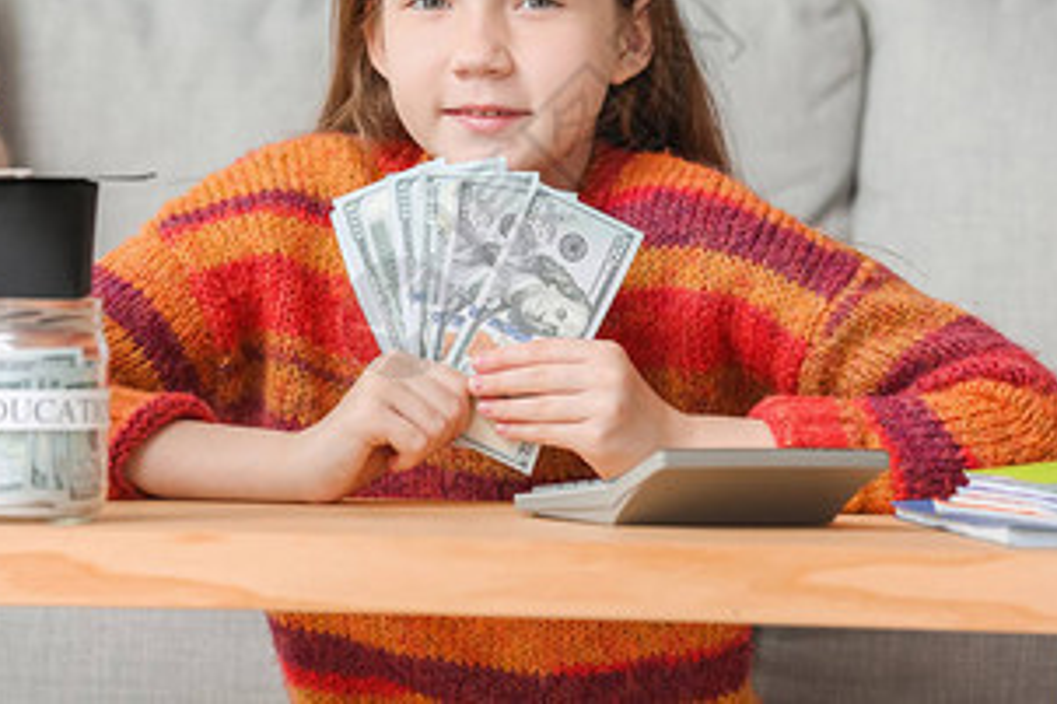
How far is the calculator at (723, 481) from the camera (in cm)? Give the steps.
Edges: (521, 493), (862, 491)
Real size ≈ 18.4 cm
Apparent size = √((862 − 521)² + (493 − 491)²) = 341 px
Focal length ≈ 3600 px
Depth = focal length × real size / apparent size = 3600 × 18.4 / 341 = 194.3 cm
